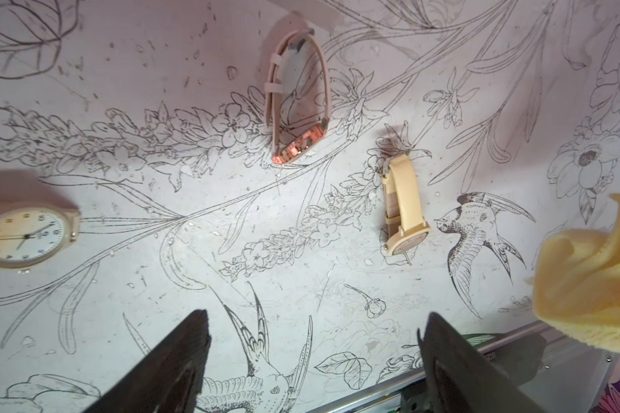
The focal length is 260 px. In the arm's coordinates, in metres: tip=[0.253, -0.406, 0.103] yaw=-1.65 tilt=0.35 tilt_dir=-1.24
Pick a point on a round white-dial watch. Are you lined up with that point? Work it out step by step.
Round white-dial watch: at (22, 233)
Spot straight below the gripper: (274, 215)
Offset right in the picture ≈ -0.121 m
Offset up in the picture ≈ 0.017 m, after correcting for the viewing angle (in raw pixels, the point is below the landing spot)
Picture right, in the arm's axes = (cos(yaw), sin(yaw)) = (cos(-1.65), sin(-1.65)) = (-0.079, -0.997)
Picture up, in the arm's axes = (-sin(yaw), cos(yaw)) = (0.997, -0.079)
Move = offset right * picture right + offset up * picture up = -0.121 * (-0.079, -0.997) + 0.017 * (0.997, -0.079) = (0.027, 0.119) m
Goal = tip + move = (0.253, -0.406) + (0.027, 0.119) = (0.280, -0.287) m
Length of the move = sqrt(0.027^2 + 0.119^2) = 0.122 m
Lined up (within 0.02 m)? 0.122 >= 0.02, so no
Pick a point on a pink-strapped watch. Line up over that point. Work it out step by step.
Pink-strapped watch: at (299, 96)
Spot straight below the gripper: (274, 215)
Offset right in the picture ≈ 0.019 m
Offset up in the picture ≈ 0.072 m
Picture right, in the arm's axes = (cos(yaw), sin(yaw)) = (cos(-1.65), sin(-1.65)) = (-0.079, -0.997)
Picture up, in the arm's axes = (-sin(yaw), cos(yaw)) = (0.997, -0.079)
Move = offset right * picture right + offset up * picture up = 0.019 * (-0.079, -0.997) + 0.072 * (0.997, -0.079) = (0.070, -0.025) m
Goal = tip + move = (0.253, -0.406) + (0.070, -0.025) = (0.323, -0.431) m
Length of the move = sqrt(0.070^2 + (-0.025)^2) = 0.074 m
Lined up already (within 0.02 m)? 0.074 >= 0.02, so no
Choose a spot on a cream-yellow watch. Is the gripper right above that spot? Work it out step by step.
Cream-yellow watch: at (404, 209)
Spot straight below the gripper: (274, 215)
Offset right in the picture ≈ 0.083 m
Offset up in the picture ≈ 0.004 m
Picture right, in the arm's axes = (cos(yaw), sin(yaw)) = (cos(-1.65), sin(-1.65)) = (-0.079, -0.997)
Picture up, in the arm's axes = (-sin(yaw), cos(yaw)) = (0.997, -0.079)
Move = offset right * picture right + offset up * picture up = 0.083 * (-0.079, -0.997) + 0.004 * (0.997, -0.079) = (-0.003, -0.083) m
Goal = tip + move = (0.253, -0.406) + (-0.003, -0.083) = (0.250, -0.489) m
Length of the move = sqrt((-0.003)^2 + (-0.083)^2) = 0.083 m
Lined up (within 0.02 m)? 0.083 >= 0.02, so no
